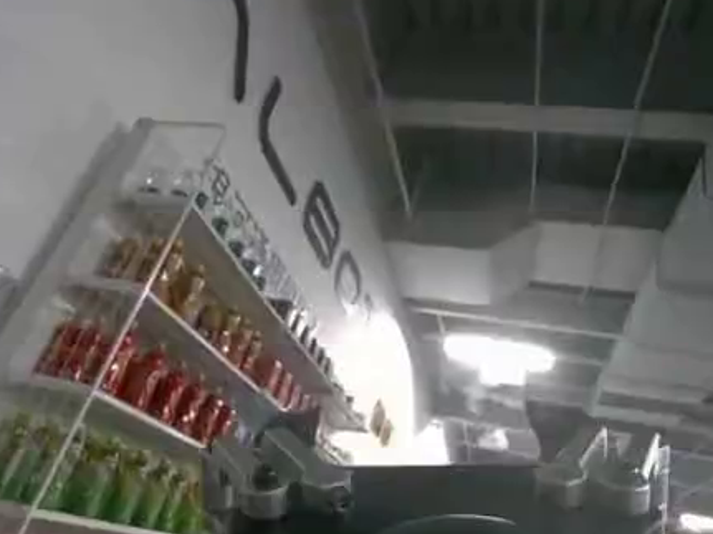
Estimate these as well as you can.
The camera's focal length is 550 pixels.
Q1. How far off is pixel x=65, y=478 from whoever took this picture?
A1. 162.3 cm.

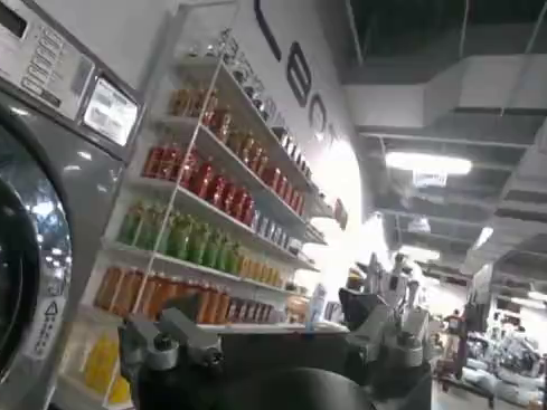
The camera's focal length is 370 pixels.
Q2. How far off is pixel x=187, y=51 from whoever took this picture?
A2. 193.3 cm.

